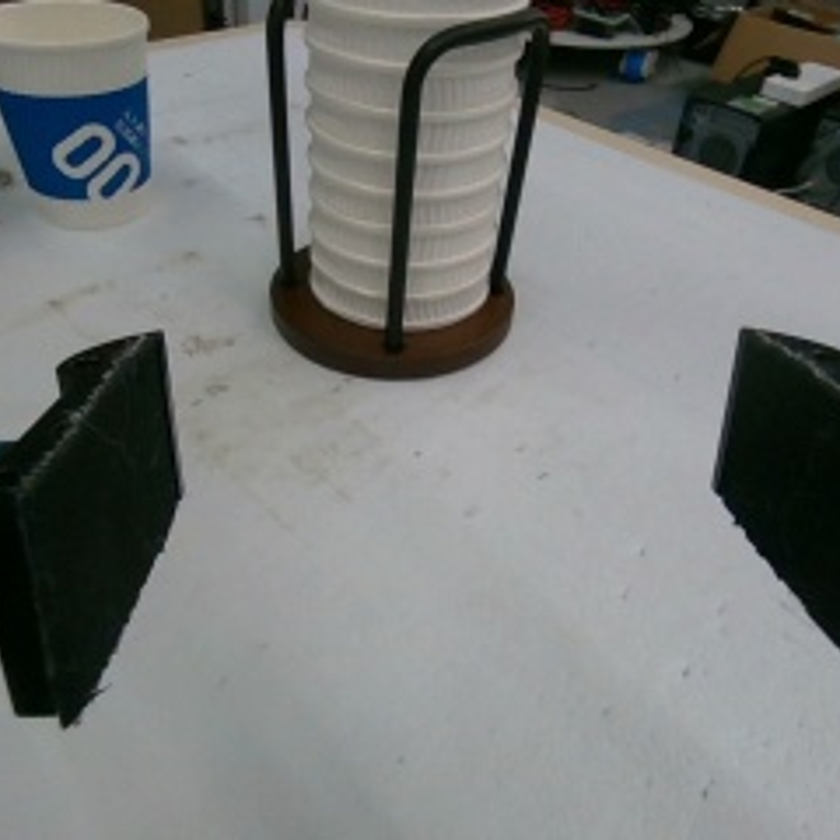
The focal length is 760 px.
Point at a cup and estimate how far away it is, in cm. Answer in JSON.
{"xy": [61, 50], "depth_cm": 32.2}
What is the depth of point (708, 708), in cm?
20.2
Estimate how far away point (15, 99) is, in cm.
34.0
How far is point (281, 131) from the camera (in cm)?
28.9
